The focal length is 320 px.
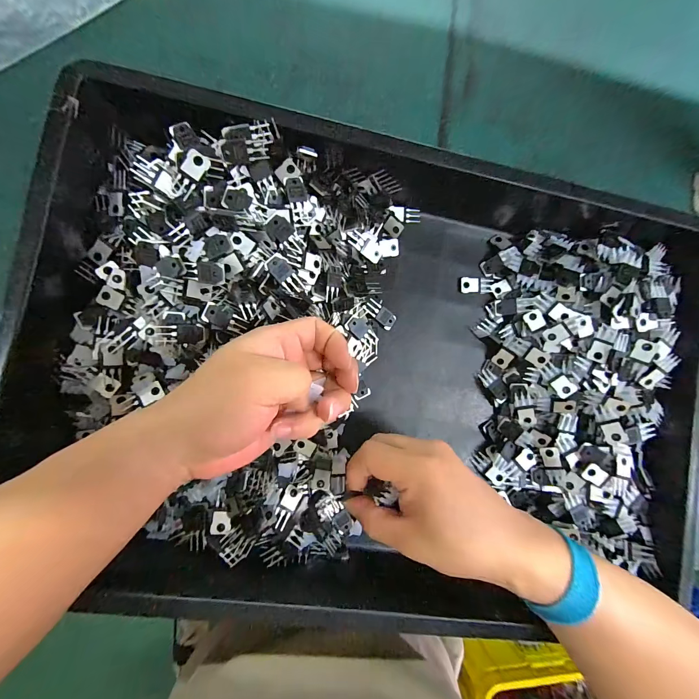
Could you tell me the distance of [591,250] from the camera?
302 millimetres

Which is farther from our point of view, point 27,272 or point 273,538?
point 273,538

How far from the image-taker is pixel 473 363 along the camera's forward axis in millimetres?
327

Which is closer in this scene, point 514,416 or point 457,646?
point 514,416

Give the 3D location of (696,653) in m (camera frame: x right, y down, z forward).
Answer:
(0.231, 0.202, 0.213)

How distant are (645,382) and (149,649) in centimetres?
61.4

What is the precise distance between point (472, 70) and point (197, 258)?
359mm

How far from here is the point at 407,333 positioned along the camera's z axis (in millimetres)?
318

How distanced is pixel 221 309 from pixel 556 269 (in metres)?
0.315

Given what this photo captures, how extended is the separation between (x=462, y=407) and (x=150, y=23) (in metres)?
0.474

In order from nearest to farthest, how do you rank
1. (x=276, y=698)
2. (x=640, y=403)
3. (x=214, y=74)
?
(x=276, y=698) < (x=640, y=403) < (x=214, y=74)

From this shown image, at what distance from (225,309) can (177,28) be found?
0.289 m

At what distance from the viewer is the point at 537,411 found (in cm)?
31.4

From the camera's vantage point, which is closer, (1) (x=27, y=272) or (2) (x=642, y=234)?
(1) (x=27, y=272)

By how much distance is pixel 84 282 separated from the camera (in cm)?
25.0

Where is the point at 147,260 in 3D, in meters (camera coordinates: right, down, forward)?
(-0.151, -0.067, 0.240)

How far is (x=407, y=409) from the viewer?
30.8 cm

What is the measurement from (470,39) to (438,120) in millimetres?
102

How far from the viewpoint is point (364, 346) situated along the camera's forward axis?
0.303 meters

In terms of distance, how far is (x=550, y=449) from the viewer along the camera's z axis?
0.299 metres

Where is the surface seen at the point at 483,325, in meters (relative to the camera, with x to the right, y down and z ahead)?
(0.135, -0.024, 0.325)

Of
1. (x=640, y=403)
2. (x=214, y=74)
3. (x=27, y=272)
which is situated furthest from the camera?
(x=214, y=74)

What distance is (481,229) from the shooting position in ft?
1.091
